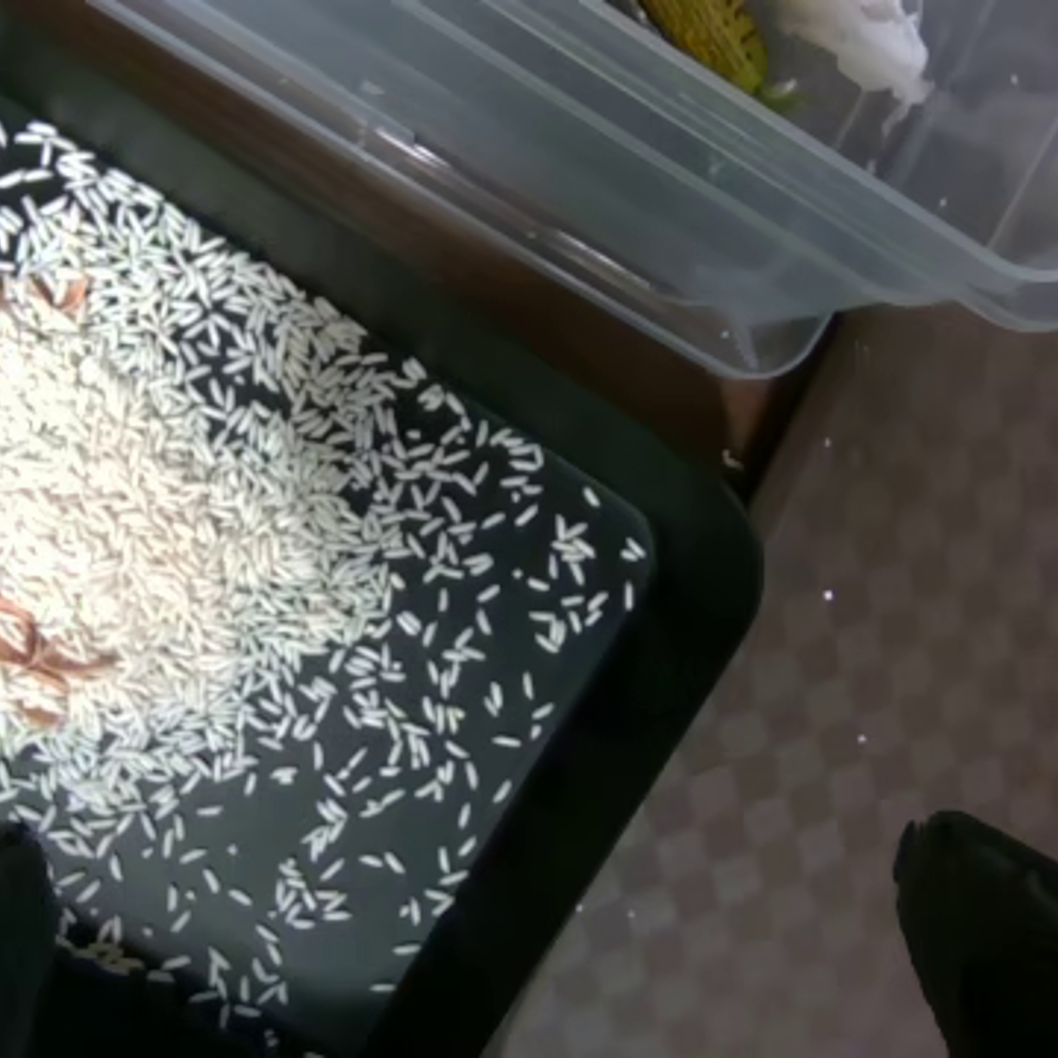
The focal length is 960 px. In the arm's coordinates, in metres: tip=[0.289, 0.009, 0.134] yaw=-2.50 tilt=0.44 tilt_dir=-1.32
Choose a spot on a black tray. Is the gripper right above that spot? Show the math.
Black tray: pixel (583, 792)
Spot straight below the gripper: (362, 638)
Offset right in the picture ≈ 0.053 m
Offset up in the picture ≈ -0.037 m
Picture right, in the arm's axes = (cos(yaw), sin(yaw)) = (cos(-2.50), sin(-2.50)) = (-0.801, -0.598)
Picture up, in the arm's axes = (-sin(yaw), cos(yaw)) = (0.598, -0.801)
Move = offset right * picture right + offset up * picture up = 0.053 * (-0.801, -0.598) + (-0.037) * (0.598, -0.801) = (-0.065, -0.002) m
Target = tip + move = (0.289, 0.009) + (-0.065, -0.002) = (0.224, 0.007) m
Length of the move = sqrt((-0.065)^2 + (-0.002)^2) = 0.065 m
Lined up (within 0.02 m)? 0.065 >= 0.02, so no
